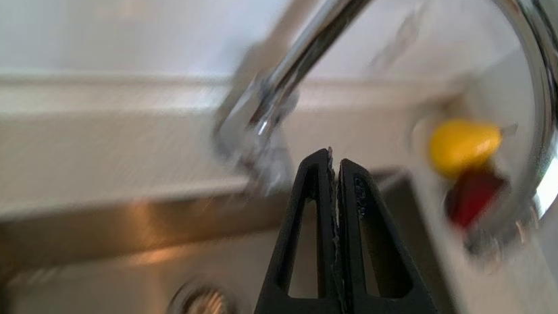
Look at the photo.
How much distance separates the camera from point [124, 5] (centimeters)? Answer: 32.0
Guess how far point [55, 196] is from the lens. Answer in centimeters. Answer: 39.1
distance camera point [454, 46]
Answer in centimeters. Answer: 53.1
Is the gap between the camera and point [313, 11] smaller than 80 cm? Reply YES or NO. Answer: YES.
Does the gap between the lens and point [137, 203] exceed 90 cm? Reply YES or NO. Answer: NO.
